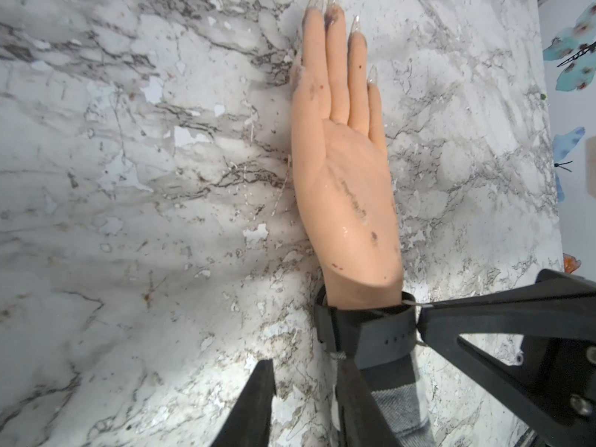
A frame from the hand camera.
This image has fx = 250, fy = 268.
whether point 119,313 is farther from the viewer than point 230,18
Answer:
no
whether point 320,381 is farther from the viewer than point 94,63
Answer:
yes
whether point 379,371 is farther from the viewer than point 247,148
Answer:
no
Depth of point 257,289 from the viewer?
Answer:
~5.7 inches
What is the distance between point 119,313 and point 320,381, measured point to point?
Answer:
~4.8 inches
From point 257,289, how far is point 379,371?
Answer:
~3.0 inches
